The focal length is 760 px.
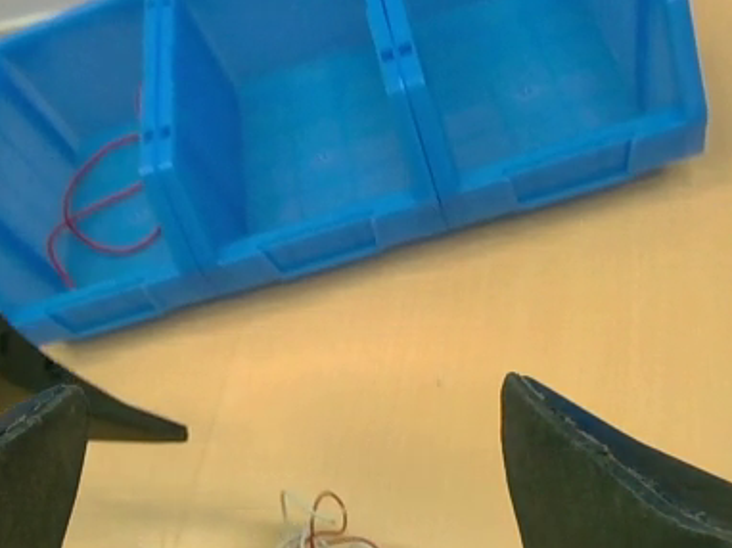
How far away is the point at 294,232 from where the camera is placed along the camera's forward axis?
465 millimetres

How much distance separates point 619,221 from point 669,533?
41.0 centimetres

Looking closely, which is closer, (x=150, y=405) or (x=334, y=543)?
(x=334, y=543)

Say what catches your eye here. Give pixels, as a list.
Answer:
- loose red wire (94, 209)

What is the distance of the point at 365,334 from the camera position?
47.1cm

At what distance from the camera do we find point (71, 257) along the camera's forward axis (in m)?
0.563

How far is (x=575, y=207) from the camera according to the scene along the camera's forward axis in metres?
0.480

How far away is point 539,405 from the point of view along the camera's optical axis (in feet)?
0.416

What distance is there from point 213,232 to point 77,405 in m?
0.336

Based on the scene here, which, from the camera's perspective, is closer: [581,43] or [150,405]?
[150,405]

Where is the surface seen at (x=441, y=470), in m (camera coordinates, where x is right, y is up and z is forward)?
(0.041, -0.107, 0.411)

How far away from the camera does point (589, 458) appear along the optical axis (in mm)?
102

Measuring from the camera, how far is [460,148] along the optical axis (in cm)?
52.3

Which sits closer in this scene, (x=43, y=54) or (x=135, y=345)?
(x=135, y=345)

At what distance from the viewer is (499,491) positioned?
0.397 meters

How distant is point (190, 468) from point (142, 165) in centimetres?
18.4

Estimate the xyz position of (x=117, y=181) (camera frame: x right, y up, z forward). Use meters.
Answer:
(-0.201, 0.075, 0.603)

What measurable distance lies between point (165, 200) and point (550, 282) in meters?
0.232
